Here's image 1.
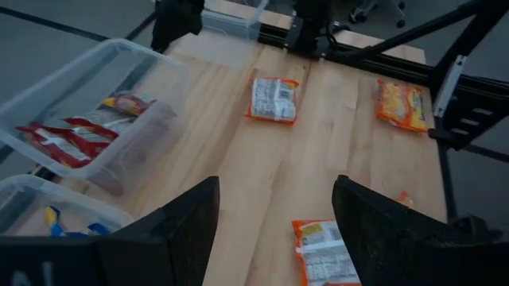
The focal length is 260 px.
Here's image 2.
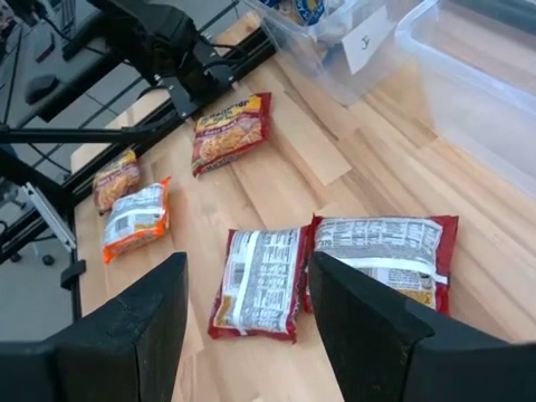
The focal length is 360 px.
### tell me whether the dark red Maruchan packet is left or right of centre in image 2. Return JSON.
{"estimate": "right"}

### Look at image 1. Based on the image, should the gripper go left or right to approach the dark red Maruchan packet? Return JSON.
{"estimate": "left"}

